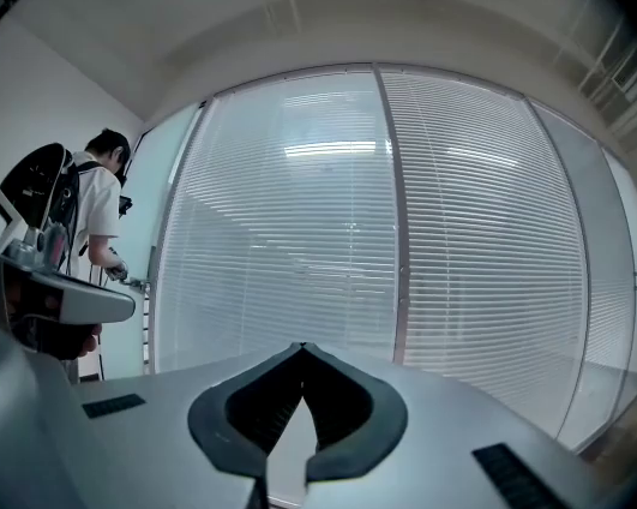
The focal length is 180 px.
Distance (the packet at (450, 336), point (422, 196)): Not in view
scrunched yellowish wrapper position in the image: Not in frame
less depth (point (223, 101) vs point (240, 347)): Point (240, 347)
